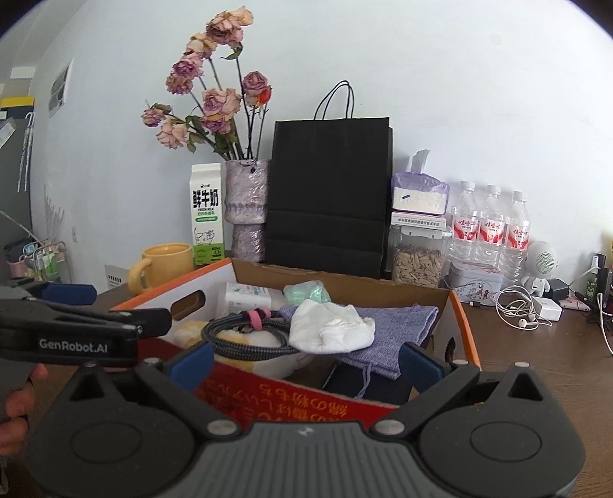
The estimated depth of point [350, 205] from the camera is 532 mm.
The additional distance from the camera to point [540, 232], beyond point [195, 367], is 378 mm.
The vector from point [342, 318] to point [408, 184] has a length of 310 mm.
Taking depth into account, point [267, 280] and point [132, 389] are 345 mm apart.
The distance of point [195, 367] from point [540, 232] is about 700 mm.
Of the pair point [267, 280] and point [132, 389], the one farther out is point [267, 280].
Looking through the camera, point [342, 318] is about 270 mm away.
